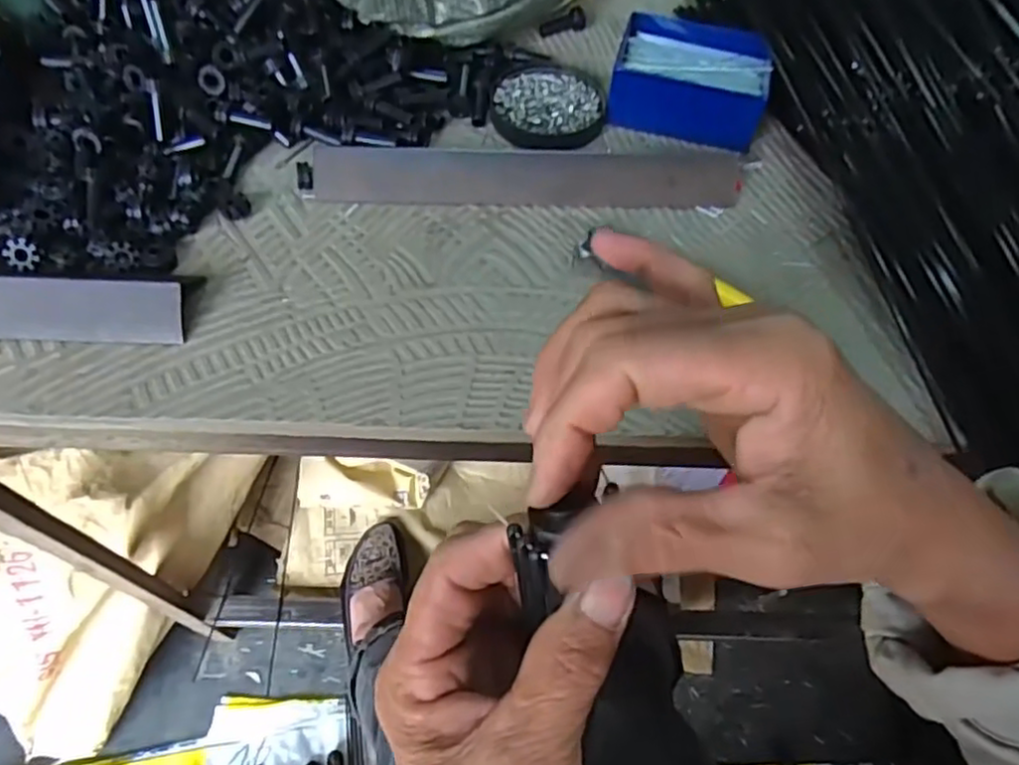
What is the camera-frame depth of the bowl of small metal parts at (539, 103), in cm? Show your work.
Opposite edges: (488, 109), (605, 108)
True size parallel to the image plane ≈ 8.7 cm
Size in pixels = √((605 − 488)² + (109 − 108)²) = 117 px
Focal length ≈ 670 px
Distance = focal length × true size / size in pixels = 670 × 8.7 / 117 = 49.8 cm
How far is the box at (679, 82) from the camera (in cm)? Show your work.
Opposite edges: (612, 68), (768, 100)
True size parallel to the image plane ≈ 11.9 cm
Size in pixels = √((768 − 612)² + (100 − 68)²) = 159 px
Distance = focal length × true size / size in pixels = 670 × 11.9 / 159 = 50.1 cm
